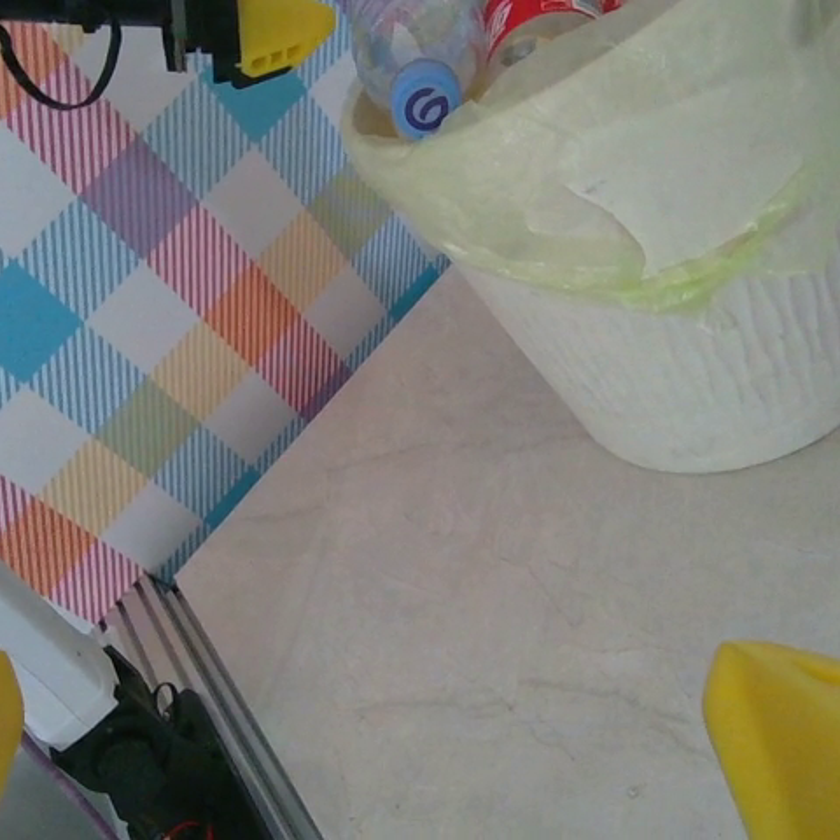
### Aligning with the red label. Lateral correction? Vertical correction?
7.2 centimetres right; 9.9 centimetres up

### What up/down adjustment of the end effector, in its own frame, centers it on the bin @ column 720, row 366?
6.6 centimetres down

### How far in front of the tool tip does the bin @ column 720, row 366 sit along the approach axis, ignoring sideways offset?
28.4 centimetres

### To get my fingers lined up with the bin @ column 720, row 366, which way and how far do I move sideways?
20.1 centimetres right

